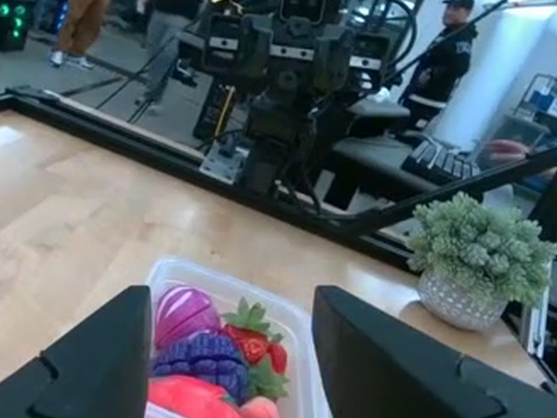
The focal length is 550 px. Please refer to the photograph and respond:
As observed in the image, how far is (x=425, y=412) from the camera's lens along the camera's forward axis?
2.77 inches

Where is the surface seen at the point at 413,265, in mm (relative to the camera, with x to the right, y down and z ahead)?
(156, 68, 683)

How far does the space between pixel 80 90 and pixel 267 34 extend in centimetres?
299.0

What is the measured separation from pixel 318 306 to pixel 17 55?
4430 mm

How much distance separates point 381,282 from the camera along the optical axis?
27.30 inches

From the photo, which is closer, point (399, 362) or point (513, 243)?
point (399, 362)

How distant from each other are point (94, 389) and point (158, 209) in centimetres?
56.4

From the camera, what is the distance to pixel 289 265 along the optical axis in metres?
0.619

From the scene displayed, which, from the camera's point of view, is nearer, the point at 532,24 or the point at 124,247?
the point at 124,247

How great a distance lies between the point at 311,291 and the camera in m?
0.580

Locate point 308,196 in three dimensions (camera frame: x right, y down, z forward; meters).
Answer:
(0.041, -0.019, 0.841)

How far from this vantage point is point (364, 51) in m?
0.575

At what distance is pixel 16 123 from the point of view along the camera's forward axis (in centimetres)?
67.7

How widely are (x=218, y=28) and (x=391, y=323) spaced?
0.521 metres

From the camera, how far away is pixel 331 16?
59.3 cm

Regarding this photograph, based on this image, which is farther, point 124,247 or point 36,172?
point 36,172

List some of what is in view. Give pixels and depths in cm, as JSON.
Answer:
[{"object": "strawberry", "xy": [258, 352], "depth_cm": 35.7}, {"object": "red fruit", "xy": [191, 412], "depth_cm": 27.3}, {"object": "blue-purple fruit", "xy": [199, 362], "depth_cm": 31.8}, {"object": "magenta fruit", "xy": [182, 316], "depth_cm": 35.5}]

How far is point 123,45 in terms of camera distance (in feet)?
13.939
